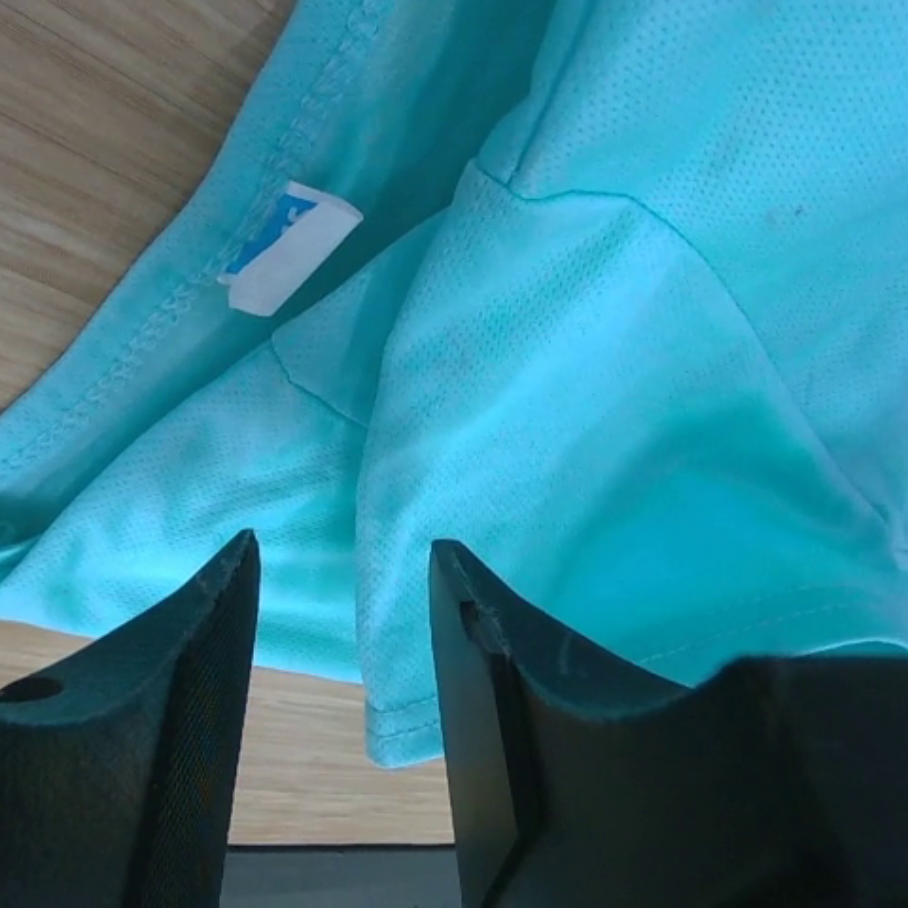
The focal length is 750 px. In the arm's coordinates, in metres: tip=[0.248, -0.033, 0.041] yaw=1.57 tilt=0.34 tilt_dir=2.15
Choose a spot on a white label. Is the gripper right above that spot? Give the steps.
White label: at (290, 246)
Where the gripper would land: (320, 477)
Gap right in the image ≈ -0.006 m
Gap up in the image ≈ 0.059 m
Image right, in the arm's axes = (cos(yaw), sin(yaw)) = (cos(1.57), sin(1.57)) = (0.001, 1.000)
Image up, in the arm's axes = (-sin(yaw), cos(yaw)) = (-1.000, 0.001)
Move = gap right * image right + gap up * image up = -0.006 * (0.001, 1.000) + 0.059 * (-1.000, 0.001) = (-0.059, -0.006) m
New position = tip + move = (0.248, -0.033) + (-0.059, -0.006) = (0.189, -0.039) m
Length of the move = sqrt((-0.059)^2 + (-0.006)^2) = 0.059 m
Lined up (within 0.02 m)? 0.059 >= 0.02, so no
